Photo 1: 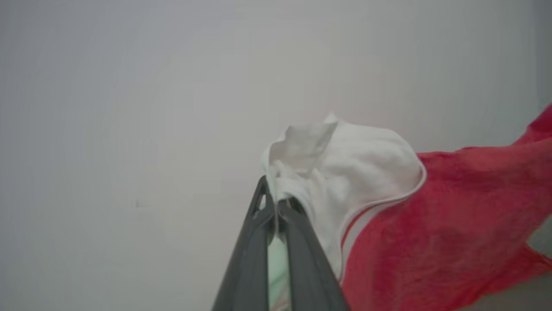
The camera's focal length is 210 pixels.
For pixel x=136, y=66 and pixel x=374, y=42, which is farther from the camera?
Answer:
Pixel x=374, y=42
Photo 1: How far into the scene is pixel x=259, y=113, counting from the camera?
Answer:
29.2 cm
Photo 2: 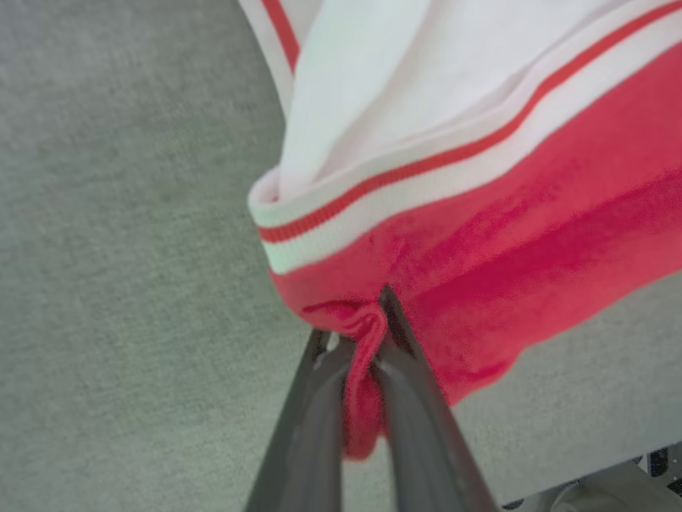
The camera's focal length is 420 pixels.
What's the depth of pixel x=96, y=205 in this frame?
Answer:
12.2 cm
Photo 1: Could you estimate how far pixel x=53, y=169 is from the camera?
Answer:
25.7 cm
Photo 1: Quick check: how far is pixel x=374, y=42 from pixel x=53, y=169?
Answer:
47.0 cm
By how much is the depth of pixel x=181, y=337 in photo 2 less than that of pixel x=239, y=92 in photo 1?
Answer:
15.2 cm
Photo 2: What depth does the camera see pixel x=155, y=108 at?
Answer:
11.6 cm
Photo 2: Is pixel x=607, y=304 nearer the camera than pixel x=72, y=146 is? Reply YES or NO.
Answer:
NO
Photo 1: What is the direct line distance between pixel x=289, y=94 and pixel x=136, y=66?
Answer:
20.4 cm
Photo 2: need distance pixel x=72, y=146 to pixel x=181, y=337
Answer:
6.5 cm
